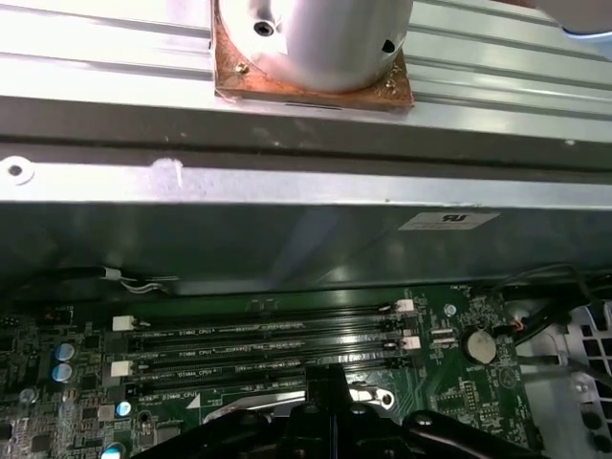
Question: camera to the surface at (465,302) distance pls
(in inches) No need to be exact. Answer in JSON.
Answer: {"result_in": 10}

Question: Distance of the surface at (262,128) from the lens in inches? No need to be exact. Answer in JSON.
Answer: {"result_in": 3}

Question: So how far is the surface at (388,445) from the surface at (456,335) in inches? No need to be exact. Answer in JSON.
Answer: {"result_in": 6}

